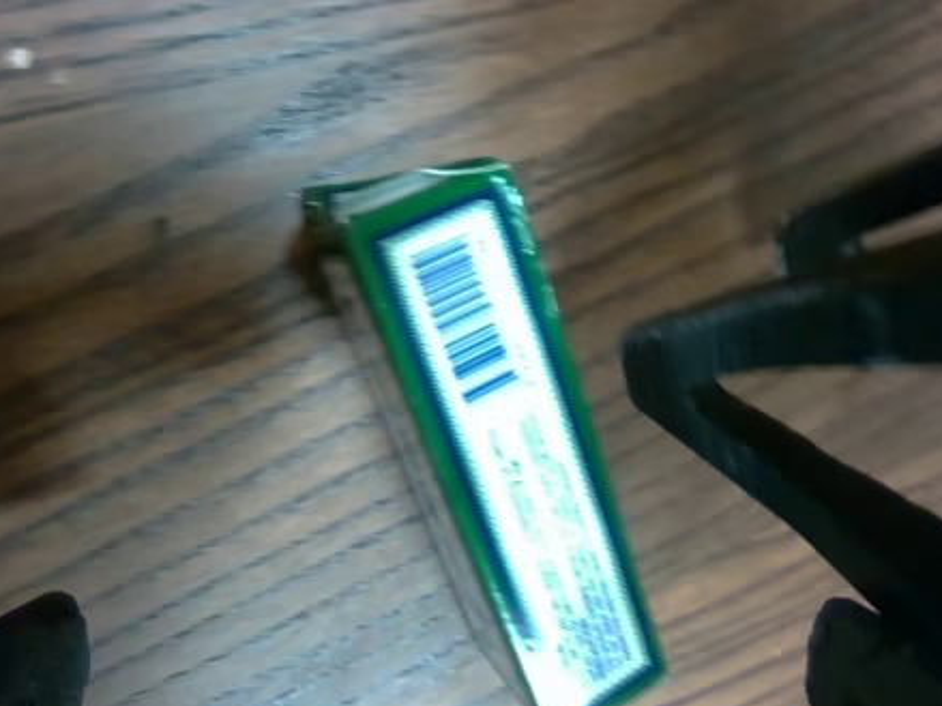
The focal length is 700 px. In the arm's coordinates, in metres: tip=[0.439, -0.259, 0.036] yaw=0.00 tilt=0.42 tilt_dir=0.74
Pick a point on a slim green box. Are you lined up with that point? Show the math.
Slim green box: at (421, 234)
Where the gripper would land: (367, 527)
Gap right in the picture ≈ 0.002 m
Gap up in the picture ≈ 0.054 m
Picture right, in the arm's axes = (cos(yaw), sin(yaw)) = (cos(0.00), sin(0.00)) = (1.000, 0.000)
Picture up, in the arm's axes = (-sin(yaw), cos(yaw)) = (0.000, 1.000)
Move = gap right × picture right + gap up × picture up = 0.002 × (1.000, 0.000) + 0.054 × (0.000, 1.000) = (0.002, 0.054) m
Goal = tip + move = (0.439, -0.259) + (0.002, 0.054) = (0.441, -0.205) m
Length of the move = √(0.002² + 0.054²) = 0.054 m
Lined up (within 0.02 m)? 0.054 ≥ 0.02, so no
